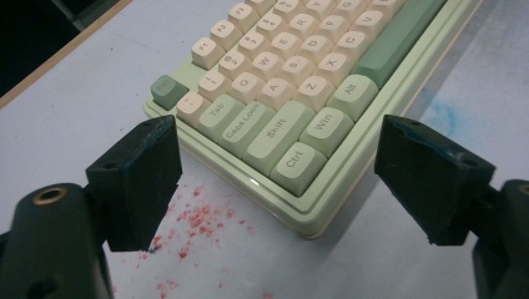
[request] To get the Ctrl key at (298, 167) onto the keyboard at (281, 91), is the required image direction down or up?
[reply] Up
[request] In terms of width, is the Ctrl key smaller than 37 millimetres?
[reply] Yes
